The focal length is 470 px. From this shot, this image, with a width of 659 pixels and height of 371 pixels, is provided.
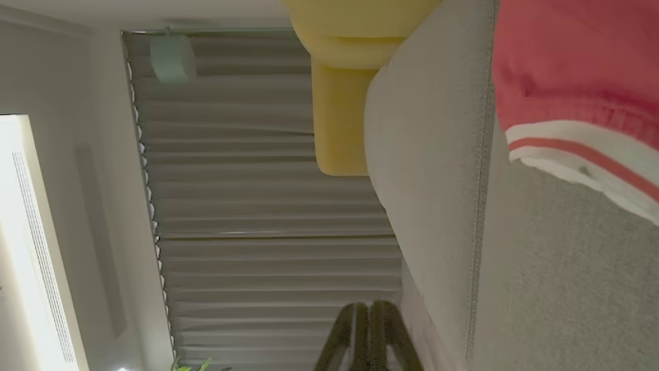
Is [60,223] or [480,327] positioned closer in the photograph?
[480,327]

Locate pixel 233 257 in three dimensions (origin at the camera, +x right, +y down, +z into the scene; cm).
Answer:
(-77.6, 58.3, 382.6)

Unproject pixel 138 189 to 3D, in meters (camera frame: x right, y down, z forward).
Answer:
(-1.443, 0.047, 3.724)

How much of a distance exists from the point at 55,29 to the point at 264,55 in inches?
50.50

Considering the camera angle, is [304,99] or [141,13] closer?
[141,13]

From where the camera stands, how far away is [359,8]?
1.05 meters

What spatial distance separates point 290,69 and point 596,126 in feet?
11.70

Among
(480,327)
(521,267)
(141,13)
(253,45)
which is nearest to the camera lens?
(521,267)

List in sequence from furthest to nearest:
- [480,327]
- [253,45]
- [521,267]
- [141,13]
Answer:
1. [253,45]
2. [141,13]
3. [480,327]
4. [521,267]

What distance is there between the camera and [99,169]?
144.23 inches

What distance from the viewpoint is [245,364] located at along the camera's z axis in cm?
399.0

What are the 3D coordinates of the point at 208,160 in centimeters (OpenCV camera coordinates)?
(-90.2, -17.3, 371.0)

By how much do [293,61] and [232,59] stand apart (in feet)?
1.40

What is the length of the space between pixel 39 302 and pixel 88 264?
428 mm

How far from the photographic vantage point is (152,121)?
12.095ft

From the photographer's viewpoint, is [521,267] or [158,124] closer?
[521,267]

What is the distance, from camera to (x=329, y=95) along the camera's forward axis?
275.7 cm

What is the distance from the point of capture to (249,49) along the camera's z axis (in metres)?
3.59

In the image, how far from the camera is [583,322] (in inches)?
8.27

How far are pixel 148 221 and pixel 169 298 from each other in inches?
26.34

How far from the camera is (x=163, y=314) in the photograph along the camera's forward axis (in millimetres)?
3886

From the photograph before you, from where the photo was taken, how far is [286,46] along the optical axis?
3.58 meters

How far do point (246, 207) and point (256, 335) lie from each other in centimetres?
111.4
